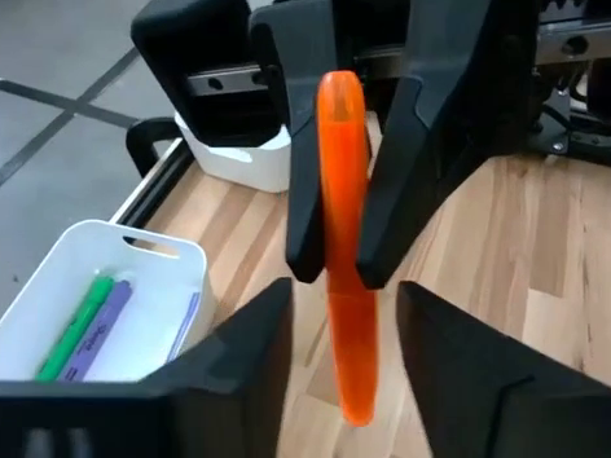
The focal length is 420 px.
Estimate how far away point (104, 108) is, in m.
1.938
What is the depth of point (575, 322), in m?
0.397
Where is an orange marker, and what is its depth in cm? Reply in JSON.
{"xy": [343, 238], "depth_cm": 9.5}
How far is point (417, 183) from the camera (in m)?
0.098
